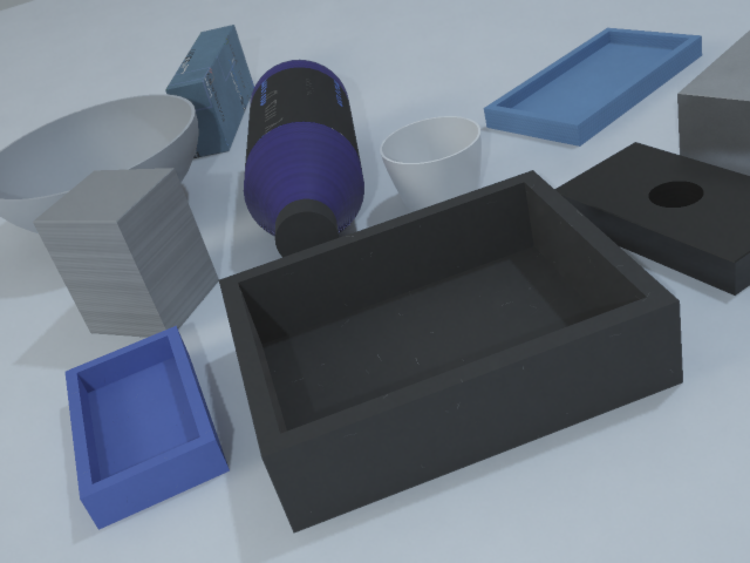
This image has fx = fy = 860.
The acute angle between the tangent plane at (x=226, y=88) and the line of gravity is 0°.
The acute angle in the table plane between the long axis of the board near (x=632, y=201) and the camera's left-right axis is 56°.
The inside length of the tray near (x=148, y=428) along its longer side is 7.8 centimeters.
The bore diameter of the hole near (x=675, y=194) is 2.4 centimeters.
